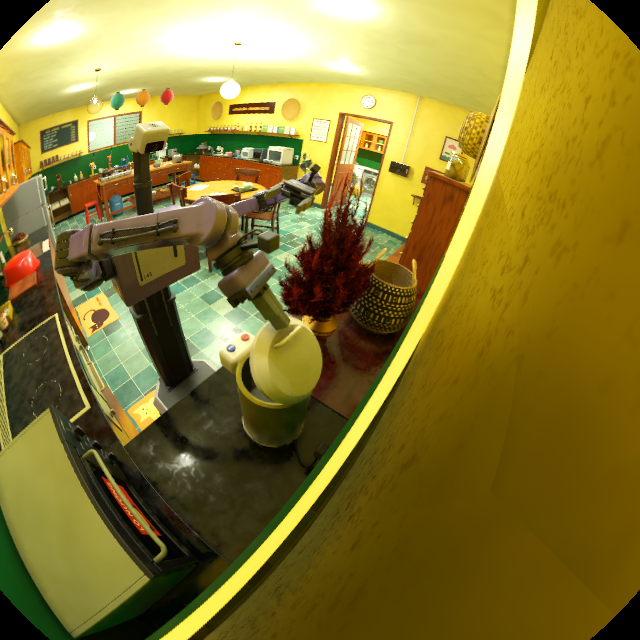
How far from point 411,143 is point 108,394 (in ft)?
16.470

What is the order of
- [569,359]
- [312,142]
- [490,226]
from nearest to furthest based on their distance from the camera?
[569,359] < [490,226] < [312,142]

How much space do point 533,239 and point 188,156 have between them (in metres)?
8.862

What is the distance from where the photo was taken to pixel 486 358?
15.49 inches

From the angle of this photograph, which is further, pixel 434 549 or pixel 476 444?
pixel 476 444

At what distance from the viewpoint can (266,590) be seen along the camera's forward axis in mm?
592

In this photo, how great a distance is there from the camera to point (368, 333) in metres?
1.084

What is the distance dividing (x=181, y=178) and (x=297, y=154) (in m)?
2.868

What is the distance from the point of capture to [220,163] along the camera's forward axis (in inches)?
203.30

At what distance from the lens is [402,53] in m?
1.435

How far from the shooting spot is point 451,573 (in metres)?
0.117

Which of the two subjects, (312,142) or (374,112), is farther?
(312,142)

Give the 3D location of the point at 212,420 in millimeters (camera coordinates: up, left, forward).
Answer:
(-303, 324, 671)

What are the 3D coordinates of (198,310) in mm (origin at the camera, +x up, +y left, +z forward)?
(90, 1147, 2193)

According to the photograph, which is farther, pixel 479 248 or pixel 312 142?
pixel 312 142

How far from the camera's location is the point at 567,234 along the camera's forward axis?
0.220m

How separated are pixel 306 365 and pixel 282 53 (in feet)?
12.812

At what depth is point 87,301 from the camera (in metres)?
1.945

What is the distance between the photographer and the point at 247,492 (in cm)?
53.7

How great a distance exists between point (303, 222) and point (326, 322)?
3796mm

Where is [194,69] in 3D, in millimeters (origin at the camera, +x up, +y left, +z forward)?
(4230, 2119, 2345)

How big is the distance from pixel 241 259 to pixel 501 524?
0.447 metres

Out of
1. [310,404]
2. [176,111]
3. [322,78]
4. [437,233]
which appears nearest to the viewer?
[310,404]
